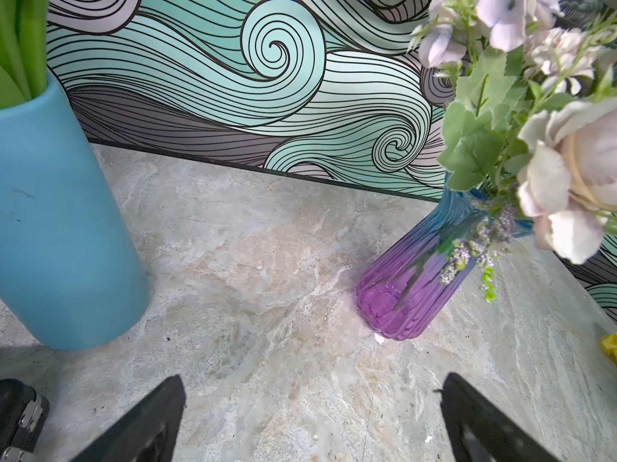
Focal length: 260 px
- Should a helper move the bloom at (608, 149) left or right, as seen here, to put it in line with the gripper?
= left
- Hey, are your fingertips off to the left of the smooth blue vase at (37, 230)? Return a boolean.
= false
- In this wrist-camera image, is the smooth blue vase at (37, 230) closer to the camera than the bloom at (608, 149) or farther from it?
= farther
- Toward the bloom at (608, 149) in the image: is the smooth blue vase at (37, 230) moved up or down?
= up
